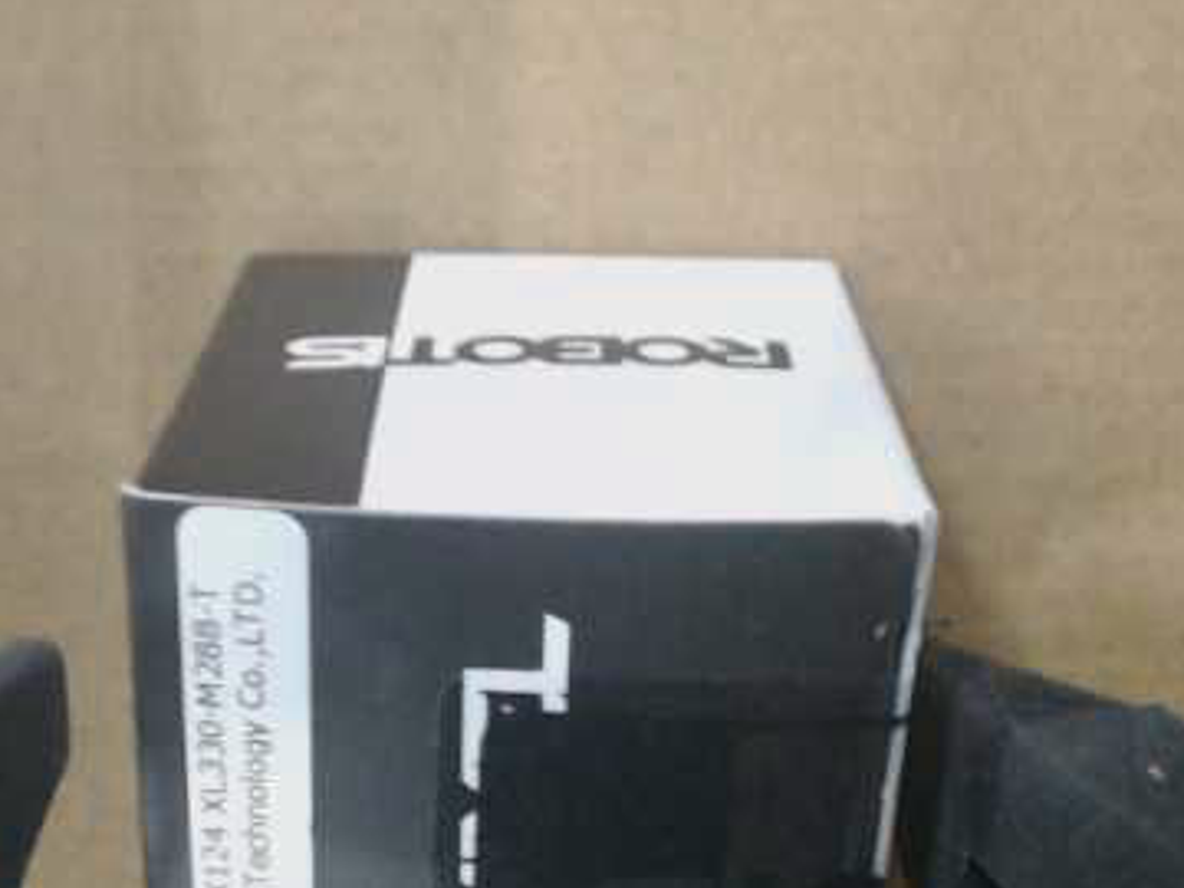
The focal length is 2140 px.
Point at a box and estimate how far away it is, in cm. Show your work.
Location: (531, 550)
Edge pixels: (139, 766), (896, 766)
Span in the image = 896 - 139 = 757 px
Physical span ≈ 4.7 cm
Distance from the camera = focal length * physical span / span in the image = 2140 * 4.7 / 757 = 13.3 cm
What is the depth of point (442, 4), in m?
0.164
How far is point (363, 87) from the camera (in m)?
0.168
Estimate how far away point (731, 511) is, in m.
0.123
